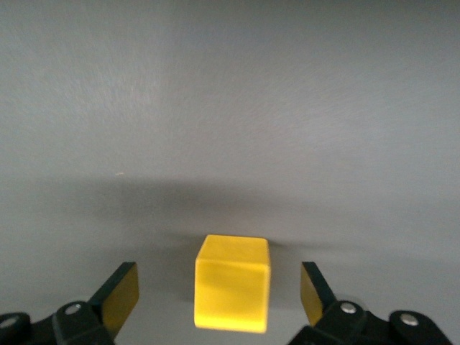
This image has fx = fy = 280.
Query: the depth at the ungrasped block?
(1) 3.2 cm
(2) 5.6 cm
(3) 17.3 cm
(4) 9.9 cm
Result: (3)
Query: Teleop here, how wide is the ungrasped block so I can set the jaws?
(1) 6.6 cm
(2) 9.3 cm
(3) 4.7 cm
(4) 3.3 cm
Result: (3)
